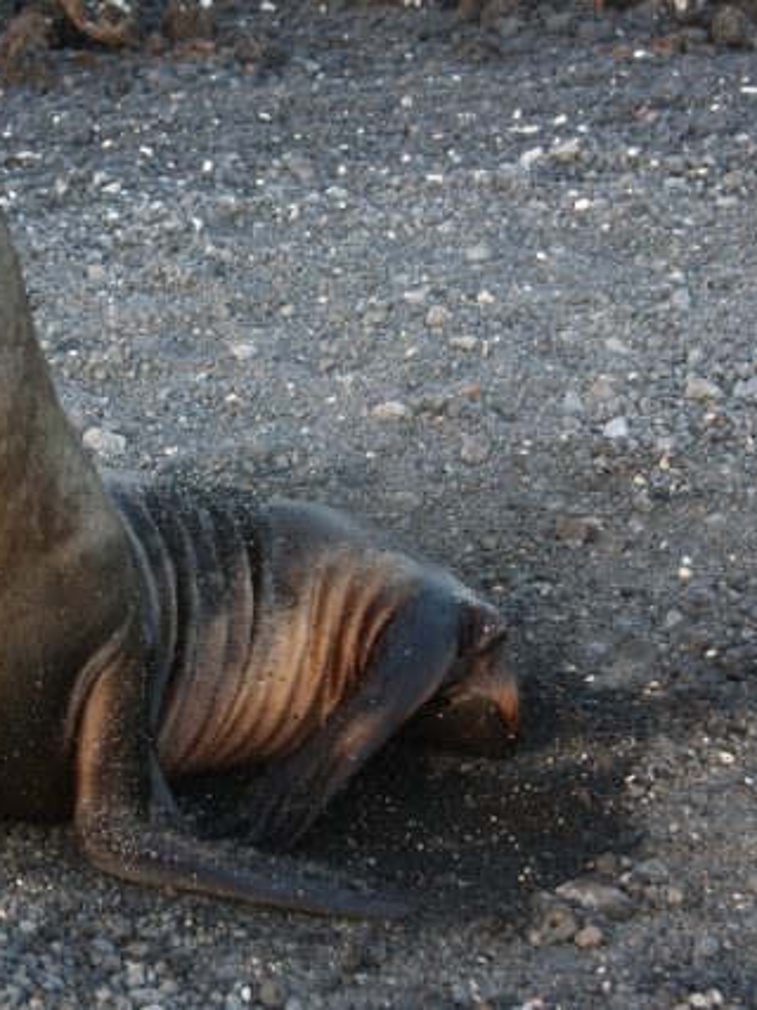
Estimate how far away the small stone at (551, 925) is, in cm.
794.1
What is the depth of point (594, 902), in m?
8.141
